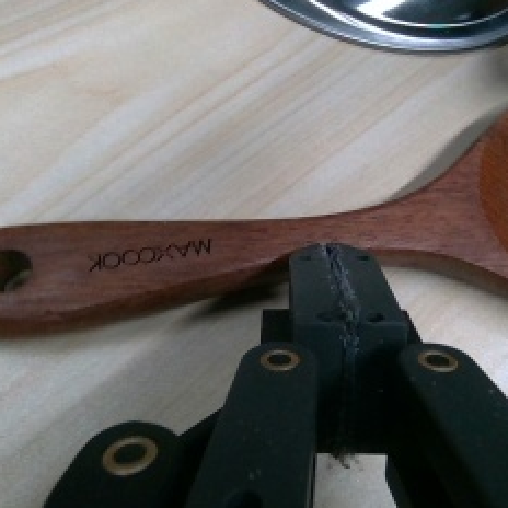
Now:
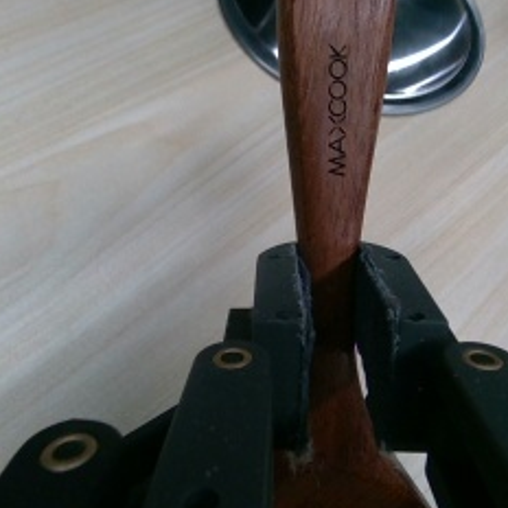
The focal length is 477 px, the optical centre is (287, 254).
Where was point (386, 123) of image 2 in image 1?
[427, 65]
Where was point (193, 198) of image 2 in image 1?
[128, 178]
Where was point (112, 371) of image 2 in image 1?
out of view
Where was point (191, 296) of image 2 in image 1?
[115, 340]
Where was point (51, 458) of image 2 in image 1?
on the gripper
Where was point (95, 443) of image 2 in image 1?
on the gripper
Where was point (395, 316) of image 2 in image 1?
on the gripper
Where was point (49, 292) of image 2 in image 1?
out of view
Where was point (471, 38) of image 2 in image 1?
out of view
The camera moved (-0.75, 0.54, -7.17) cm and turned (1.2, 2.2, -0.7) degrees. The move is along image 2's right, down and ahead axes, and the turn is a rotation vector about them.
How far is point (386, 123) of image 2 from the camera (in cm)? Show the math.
Same point in image 1: (427, 65)
Lens distortion: small
With the camera's turn undone = (427, 65) rotated by (-1.2, -2.2, 0.7) degrees = (408, 80)
Parallax in y = 80 − 123 = -43 px
Pixels from centre = 80 − 254 = -174 px
Depth = (focal length × move down − pixels from centre × move ahead) / parallax = (477 × 0.54 − (-174) × (-7.17)) / (-43) = (257.58 − 1247.58) / (-43) = -990 / (-43) = 23.0 cm
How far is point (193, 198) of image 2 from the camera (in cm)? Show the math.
Same point in image 1: (128, 178)
Lens distortion: small
With the camera's turn undone = (128, 178) rotated by (-1.2, -2.2, 0.7) degrees = (109, 185)
Parallax in x = 109 − 193 = -84 px
Pixels from centre = 109 − 287 = -178 px
Depth = (focal length × move right − pixels from centre × move ahead) / parallax = (477 × (-0.75) − (-178) × (-7.17)) / (-84) = (-357.75 − 1276.26) / (-84) = -1634.01 / (-84) = 19.5 cm
